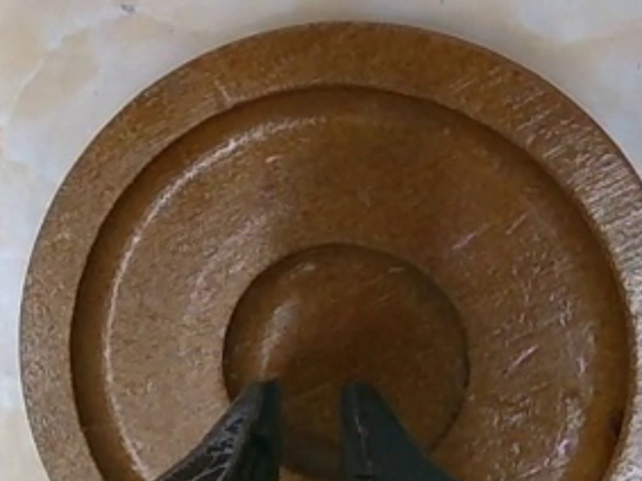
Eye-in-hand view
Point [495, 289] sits 142 millimeters from the camera.
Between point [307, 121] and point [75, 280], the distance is 46 millimeters.
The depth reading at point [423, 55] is 136 millimeters.
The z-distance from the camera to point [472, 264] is 142 millimeters.
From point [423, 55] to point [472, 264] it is 33 millimeters.
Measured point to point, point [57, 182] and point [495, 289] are 77 millimeters apart.
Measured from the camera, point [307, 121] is 141 millimeters away.
